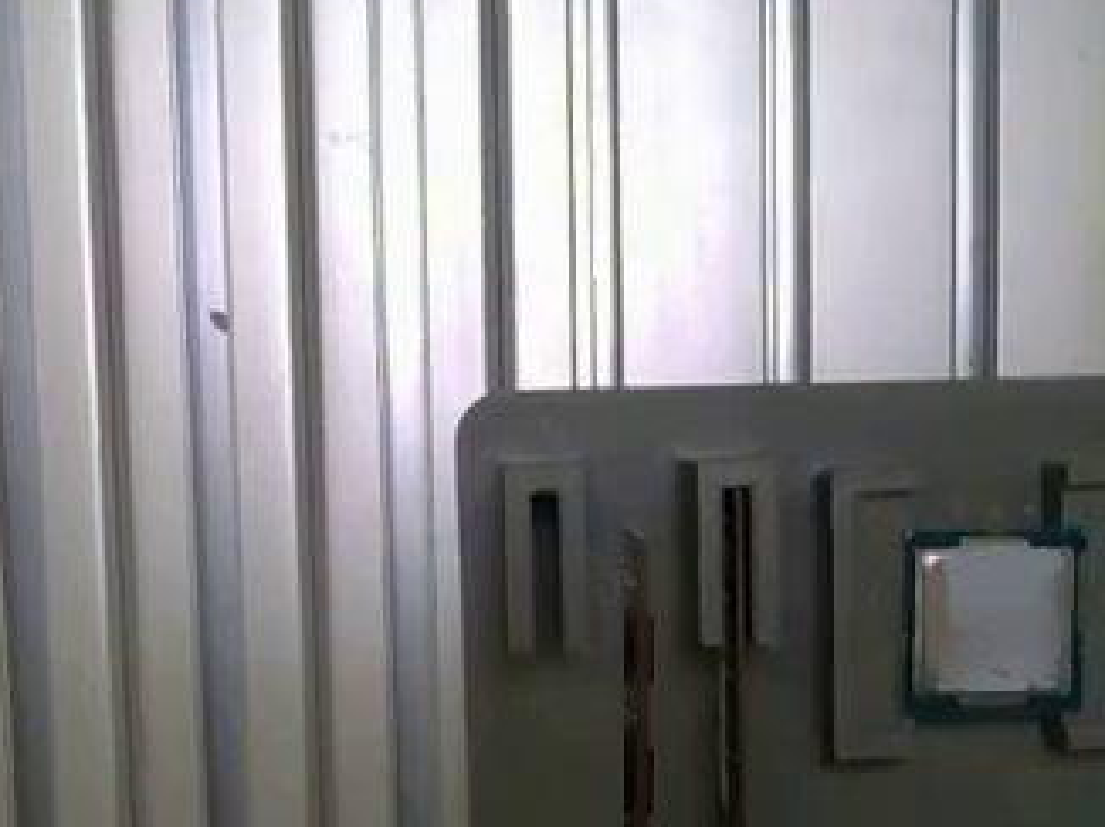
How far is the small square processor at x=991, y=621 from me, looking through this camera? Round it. 0.26 metres
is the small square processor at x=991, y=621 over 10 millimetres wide Yep
